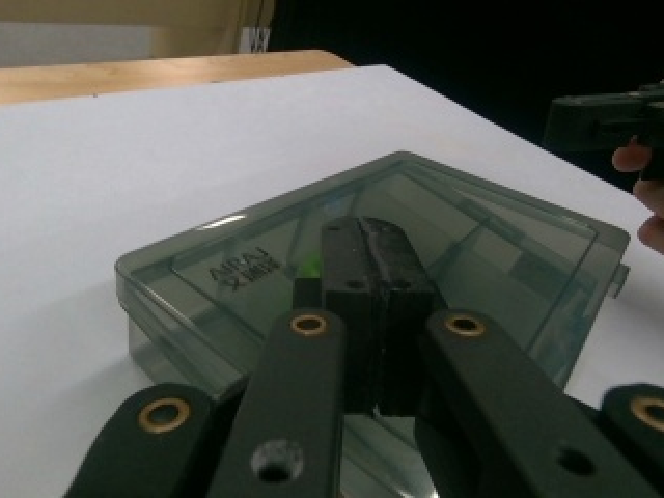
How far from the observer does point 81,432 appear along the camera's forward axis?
14.8cm

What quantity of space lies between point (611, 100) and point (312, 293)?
0.702 ft

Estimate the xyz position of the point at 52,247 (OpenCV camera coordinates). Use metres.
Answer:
(-0.131, -0.001, 0.204)

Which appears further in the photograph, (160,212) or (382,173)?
(382,173)

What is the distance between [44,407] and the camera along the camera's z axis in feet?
0.49

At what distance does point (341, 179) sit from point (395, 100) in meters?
0.29

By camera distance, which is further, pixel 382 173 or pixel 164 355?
pixel 382 173

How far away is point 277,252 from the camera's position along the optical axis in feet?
0.62

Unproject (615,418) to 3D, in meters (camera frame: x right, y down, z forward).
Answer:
(0.035, 0.021, 0.057)

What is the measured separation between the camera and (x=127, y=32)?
1517 millimetres

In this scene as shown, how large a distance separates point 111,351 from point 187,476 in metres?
0.14

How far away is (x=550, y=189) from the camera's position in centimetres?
43.3

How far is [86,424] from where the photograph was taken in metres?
0.15

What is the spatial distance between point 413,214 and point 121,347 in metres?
0.16

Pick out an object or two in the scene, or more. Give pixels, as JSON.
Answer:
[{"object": "smoke-grey transparent plastic compartment box", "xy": [268, 312]}]

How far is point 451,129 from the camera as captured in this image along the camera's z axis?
1.574 feet

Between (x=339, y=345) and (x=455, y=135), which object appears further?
(x=455, y=135)

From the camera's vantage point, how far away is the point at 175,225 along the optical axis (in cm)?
24.3
